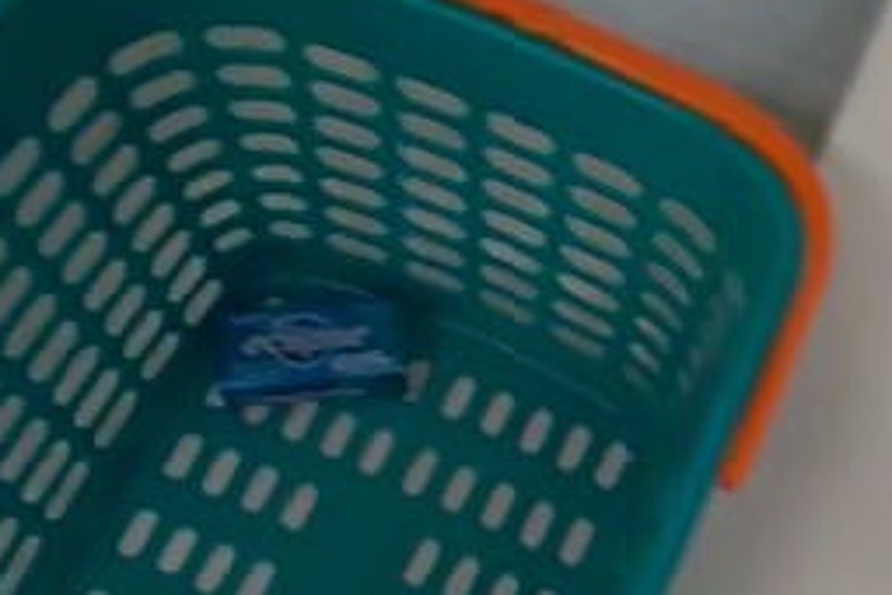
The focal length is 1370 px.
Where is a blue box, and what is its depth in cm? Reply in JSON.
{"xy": [309, 344], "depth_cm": 56.6}
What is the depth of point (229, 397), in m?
0.565
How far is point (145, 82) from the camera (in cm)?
47.3
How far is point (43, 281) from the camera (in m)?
0.467
